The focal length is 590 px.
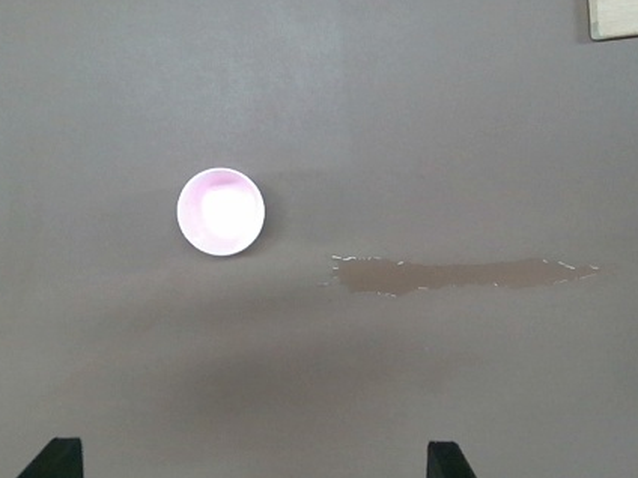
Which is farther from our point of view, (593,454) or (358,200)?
(593,454)

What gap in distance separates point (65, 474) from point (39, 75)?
0.515 meters

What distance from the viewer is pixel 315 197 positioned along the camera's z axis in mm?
592

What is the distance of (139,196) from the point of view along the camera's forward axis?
578 millimetres

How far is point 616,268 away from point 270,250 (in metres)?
0.367

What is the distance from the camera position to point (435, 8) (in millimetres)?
575

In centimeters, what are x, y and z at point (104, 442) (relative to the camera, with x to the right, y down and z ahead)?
(-22.9, 21.7, 61.1)

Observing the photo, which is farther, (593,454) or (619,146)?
(593,454)

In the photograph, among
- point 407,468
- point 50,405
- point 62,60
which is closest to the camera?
point 62,60

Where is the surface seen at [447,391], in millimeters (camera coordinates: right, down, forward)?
(138, 164, 633)

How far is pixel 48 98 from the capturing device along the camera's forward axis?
0.557 m

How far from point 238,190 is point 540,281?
0.331 meters

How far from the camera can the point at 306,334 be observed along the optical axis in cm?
61.2

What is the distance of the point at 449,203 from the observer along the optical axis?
23.78 inches

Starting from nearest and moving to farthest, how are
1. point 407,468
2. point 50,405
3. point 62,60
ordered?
1. point 62,60
2. point 50,405
3. point 407,468

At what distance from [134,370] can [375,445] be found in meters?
0.270

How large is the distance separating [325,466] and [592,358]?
31.1cm

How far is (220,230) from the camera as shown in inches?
22.70

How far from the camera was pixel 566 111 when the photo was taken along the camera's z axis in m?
0.600

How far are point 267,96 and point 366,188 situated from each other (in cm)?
13.5

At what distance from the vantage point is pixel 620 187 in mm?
616

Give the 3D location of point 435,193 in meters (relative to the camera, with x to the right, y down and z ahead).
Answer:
(0.118, -0.047, 0.601)

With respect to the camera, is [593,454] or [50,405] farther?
[593,454]
